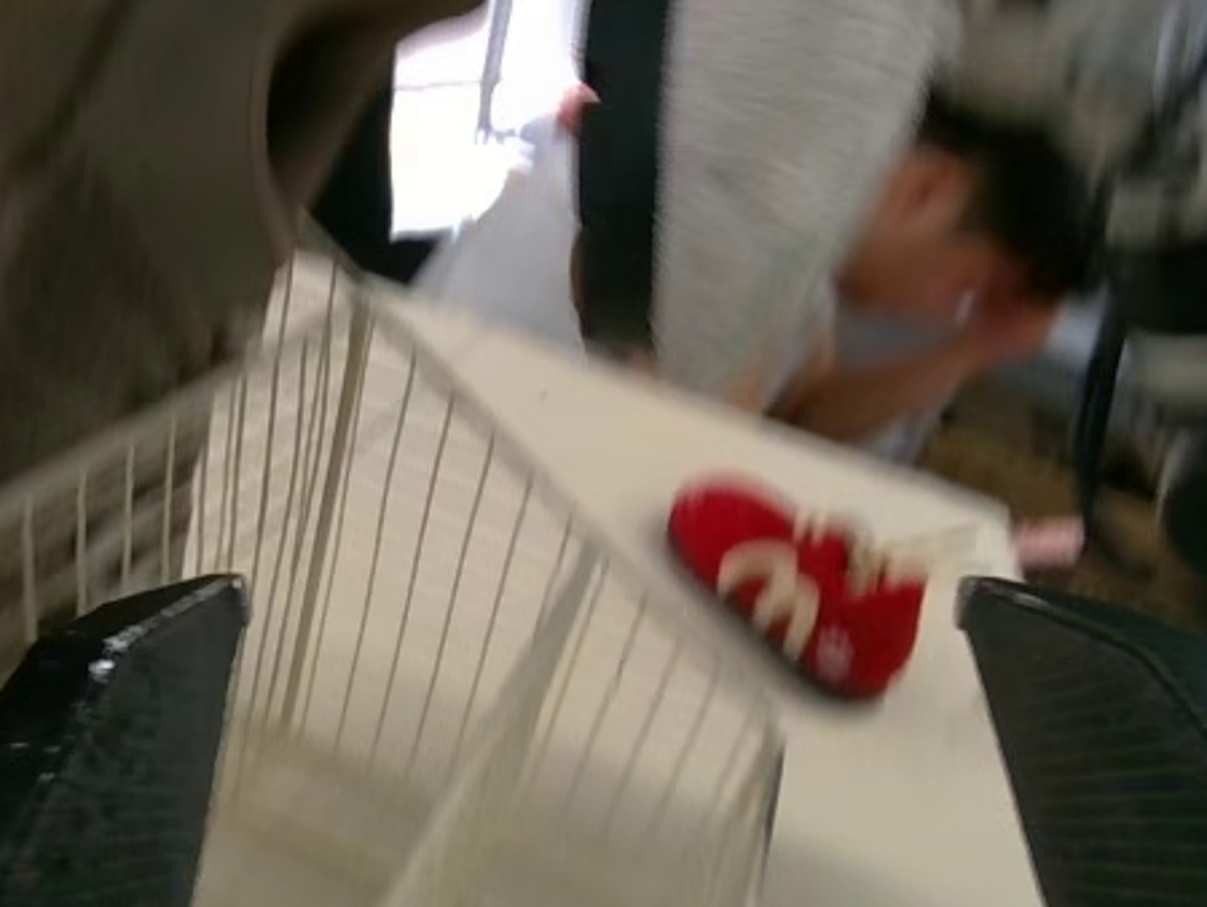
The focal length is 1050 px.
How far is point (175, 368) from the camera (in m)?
0.180
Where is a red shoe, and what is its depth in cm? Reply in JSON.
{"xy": [811, 583], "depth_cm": 49.1}
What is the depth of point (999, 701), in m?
0.095
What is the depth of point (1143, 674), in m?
0.072
